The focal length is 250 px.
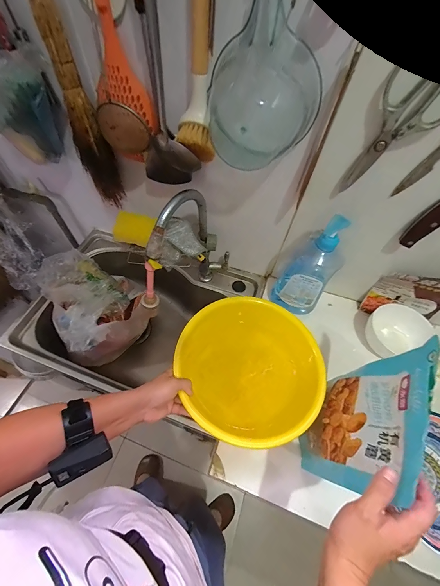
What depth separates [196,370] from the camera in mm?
526

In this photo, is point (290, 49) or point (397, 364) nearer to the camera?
point (290, 49)

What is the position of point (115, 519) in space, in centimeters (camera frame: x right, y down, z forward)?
(-14.2, 30.6, 32.3)

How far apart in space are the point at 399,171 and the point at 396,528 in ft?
1.673

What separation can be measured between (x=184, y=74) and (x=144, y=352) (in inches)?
27.88

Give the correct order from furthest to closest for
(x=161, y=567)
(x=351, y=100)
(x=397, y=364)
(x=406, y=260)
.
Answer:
(x=406, y=260), (x=397, y=364), (x=351, y=100), (x=161, y=567)

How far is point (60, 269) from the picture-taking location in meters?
0.623

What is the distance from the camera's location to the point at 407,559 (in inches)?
17.12

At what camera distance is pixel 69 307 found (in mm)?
596

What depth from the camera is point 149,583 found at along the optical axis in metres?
0.251

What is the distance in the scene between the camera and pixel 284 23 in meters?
0.302

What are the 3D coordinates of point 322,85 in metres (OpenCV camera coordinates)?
(0.131, -0.272, 0.341)

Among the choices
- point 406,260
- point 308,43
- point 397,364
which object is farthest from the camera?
point 406,260

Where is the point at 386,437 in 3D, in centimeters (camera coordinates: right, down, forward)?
(22.3, 19.7, 35.2)

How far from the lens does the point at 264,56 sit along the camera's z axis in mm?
325

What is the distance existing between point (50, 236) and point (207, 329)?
0.678 metres

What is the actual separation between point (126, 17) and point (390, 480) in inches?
26.19

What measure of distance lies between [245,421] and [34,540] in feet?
1.268

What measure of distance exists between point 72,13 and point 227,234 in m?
0.447

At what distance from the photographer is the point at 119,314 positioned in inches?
26.59

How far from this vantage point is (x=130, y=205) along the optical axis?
616 millimetres

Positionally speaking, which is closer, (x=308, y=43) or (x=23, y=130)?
(x=308, y=43)
